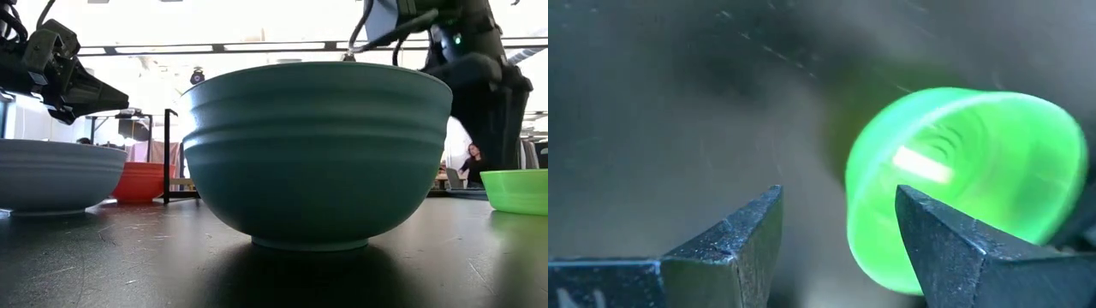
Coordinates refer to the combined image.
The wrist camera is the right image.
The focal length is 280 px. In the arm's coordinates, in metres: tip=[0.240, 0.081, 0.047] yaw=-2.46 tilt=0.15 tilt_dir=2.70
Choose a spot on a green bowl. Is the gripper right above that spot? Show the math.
Green bowl: at (967, 179)
Going straight down, the gripper lands at: (831, 132)
Gap right in the picture ≈ 0.095 m
Gap up in the picture ≈ -0.037 m
Picture right, in the arm's axes = (cos(yaw), sin(yaw)) = (cos(-2.46), sin(-2.46)) = (-0.777, -0.630)
Picture up, in the arm's axes = (-sin(yaw), cos(yaw)) = (0.630, -0.777)
Move = gap right · picture right + gap up · picture up = 0.095 · (-0.777, -0.630) + (-0.037) · (0.630, -0.777) = (-0.097, -0.031) m
Target = tip + move = (0.240, 0.081) + (-0.097, -0.031) = (0.143, 0.050) m
Length of the move = √((-0.097)² + (-0.031)²) = 0.102 m
Lined up (within 0.02 m)? 0.102 ≥ 0.02, so no
